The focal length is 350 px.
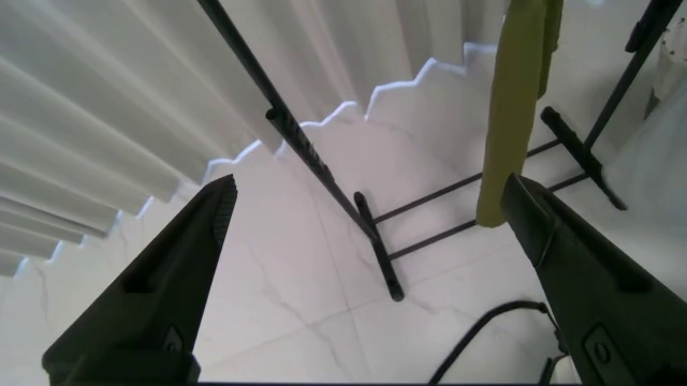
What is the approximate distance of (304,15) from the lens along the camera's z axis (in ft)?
3.652

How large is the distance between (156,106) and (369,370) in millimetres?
1133

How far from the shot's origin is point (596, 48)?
1.273 metres

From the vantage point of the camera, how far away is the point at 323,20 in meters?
1.119

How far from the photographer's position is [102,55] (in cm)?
100.6

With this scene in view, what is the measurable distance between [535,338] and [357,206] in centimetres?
67.2

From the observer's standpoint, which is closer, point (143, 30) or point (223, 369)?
point (143, 30)

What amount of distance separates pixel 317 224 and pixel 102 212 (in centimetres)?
100.3

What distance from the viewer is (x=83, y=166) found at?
1.300 m

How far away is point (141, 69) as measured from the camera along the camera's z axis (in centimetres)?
107.6

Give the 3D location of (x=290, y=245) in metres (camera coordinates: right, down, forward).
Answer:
(-0.188, 0.191, 1.314)

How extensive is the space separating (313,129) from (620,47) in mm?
1200

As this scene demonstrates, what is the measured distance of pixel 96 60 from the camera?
101.6 cm

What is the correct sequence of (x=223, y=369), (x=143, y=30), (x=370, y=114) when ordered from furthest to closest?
(x=370, y=114), (x=223, y=369), (x=143, y=30)

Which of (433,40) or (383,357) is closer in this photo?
(383,357)

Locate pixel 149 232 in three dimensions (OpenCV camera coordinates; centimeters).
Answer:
(-84.5, 16.7, 153.0)

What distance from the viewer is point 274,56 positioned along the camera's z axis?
120.4 cm

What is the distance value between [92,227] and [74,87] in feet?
2.534

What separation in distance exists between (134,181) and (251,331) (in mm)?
791

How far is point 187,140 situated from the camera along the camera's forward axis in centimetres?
140.2

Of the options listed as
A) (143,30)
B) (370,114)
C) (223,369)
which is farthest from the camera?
(370,114)

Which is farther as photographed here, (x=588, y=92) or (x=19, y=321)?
(x=19, y=321)

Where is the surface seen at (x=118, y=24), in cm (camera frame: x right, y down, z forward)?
(-61.6, -47.6, 95.1)
